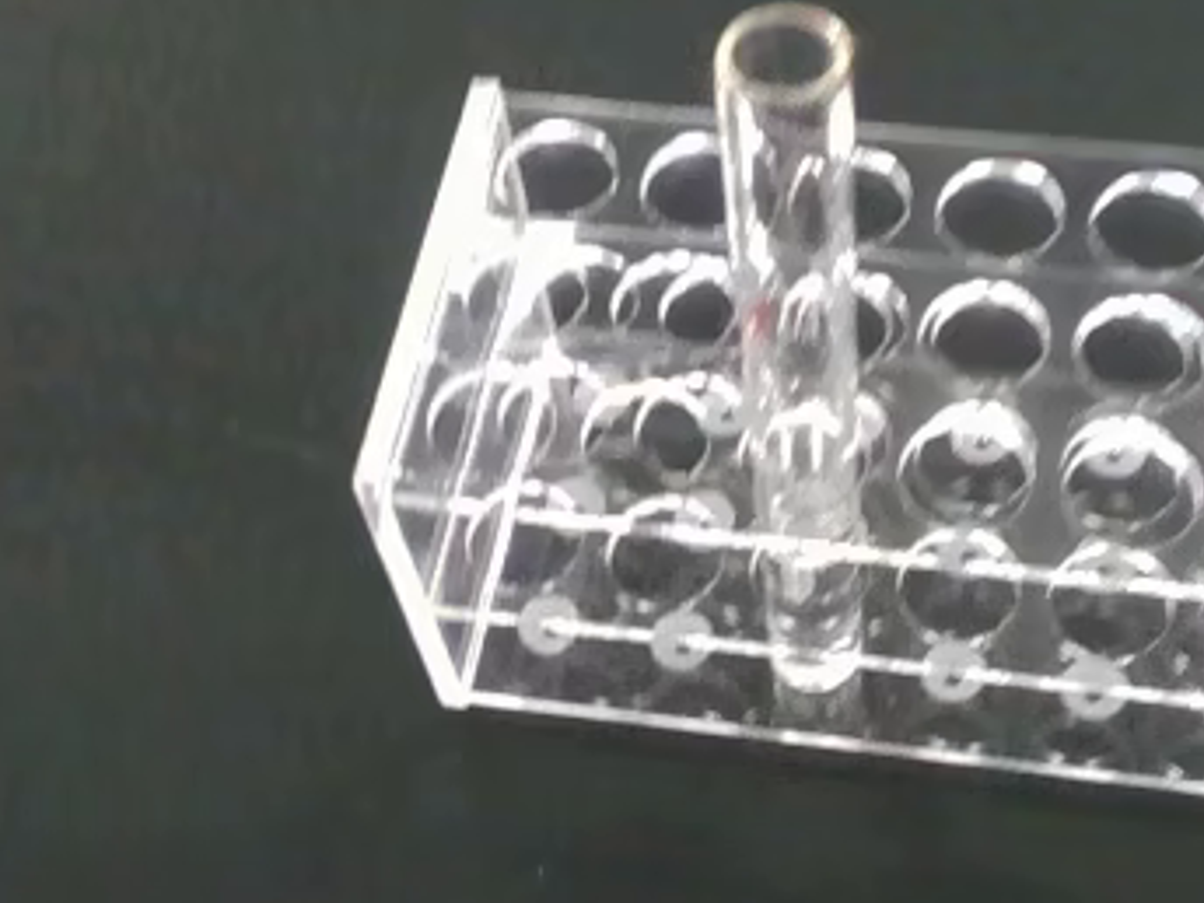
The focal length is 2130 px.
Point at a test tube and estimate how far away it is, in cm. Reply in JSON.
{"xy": [782, 57], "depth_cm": 26.7}
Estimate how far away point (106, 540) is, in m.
0.40
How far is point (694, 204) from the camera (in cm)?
37.8
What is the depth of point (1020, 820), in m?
0.36
